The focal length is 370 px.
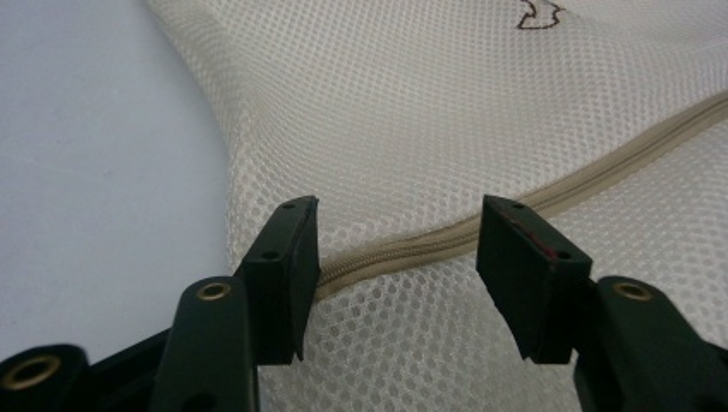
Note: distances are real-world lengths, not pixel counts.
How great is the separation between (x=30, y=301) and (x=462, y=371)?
136mm

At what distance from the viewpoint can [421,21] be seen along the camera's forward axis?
0.206m

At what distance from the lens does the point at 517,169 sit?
146 millimetres

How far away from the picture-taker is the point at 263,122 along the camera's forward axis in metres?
0.154

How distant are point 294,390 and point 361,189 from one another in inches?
2.86

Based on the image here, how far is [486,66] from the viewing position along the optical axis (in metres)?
0.191

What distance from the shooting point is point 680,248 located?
0.362 ft

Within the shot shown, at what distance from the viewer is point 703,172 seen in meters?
0.144

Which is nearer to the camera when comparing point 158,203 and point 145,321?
point 145,321

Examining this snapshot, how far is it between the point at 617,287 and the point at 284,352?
0.064 metres

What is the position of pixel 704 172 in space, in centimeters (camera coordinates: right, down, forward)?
(13.3, -1.3, 14.4)

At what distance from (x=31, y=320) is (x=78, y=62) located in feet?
0.488

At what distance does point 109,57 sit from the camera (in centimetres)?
20.2

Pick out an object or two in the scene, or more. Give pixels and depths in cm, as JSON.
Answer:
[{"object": "zipper", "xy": [459, 237], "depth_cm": 11.5}]

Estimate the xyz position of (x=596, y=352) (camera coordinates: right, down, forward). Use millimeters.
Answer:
(41, 26, 65)

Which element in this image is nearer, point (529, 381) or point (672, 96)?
point (529, 381)

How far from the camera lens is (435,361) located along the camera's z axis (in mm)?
91

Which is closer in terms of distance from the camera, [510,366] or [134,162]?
[510,366]
